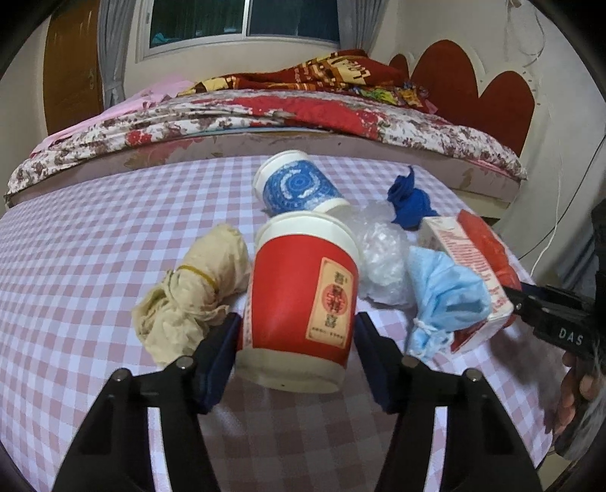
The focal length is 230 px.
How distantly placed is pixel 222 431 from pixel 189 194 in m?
0.263

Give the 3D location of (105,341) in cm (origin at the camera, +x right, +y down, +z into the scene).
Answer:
(-14.1, 6.2, 11.9)

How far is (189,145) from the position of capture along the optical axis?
0.377 m

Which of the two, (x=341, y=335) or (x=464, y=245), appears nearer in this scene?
(x=341, y=335)

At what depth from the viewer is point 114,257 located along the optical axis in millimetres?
179

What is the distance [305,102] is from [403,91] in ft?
3.206

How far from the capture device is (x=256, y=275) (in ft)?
0.360

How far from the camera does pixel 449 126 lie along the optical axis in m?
0.518

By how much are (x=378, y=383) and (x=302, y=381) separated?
31 millimetres

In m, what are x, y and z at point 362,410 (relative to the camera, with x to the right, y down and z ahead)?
(0.038, 0.089, 0.111)

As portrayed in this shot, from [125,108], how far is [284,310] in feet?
2.636

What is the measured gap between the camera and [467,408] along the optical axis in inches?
1.79

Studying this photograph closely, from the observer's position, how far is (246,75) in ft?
3.408

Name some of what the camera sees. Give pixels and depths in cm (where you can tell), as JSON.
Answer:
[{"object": "blue paper cup", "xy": [297, 189], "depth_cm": 18.2}, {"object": "red paper cup", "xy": [303, 299], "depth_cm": 9.5}, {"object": "checked tabletop", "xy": [94, 245]}, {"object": "red-printed carton", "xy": [470, 265], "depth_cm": 13.2}, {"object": "light blue face mask", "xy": [443, 295], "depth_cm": 12.1}, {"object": "beige crumpled wad", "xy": [192, 295], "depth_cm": 11.5}]

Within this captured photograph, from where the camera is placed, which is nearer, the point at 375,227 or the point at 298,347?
the point at 298,347

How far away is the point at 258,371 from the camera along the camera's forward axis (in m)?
0.083

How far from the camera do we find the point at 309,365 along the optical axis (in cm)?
8.2

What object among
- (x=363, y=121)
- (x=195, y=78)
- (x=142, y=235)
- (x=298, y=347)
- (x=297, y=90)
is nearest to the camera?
(x=298, y=347)
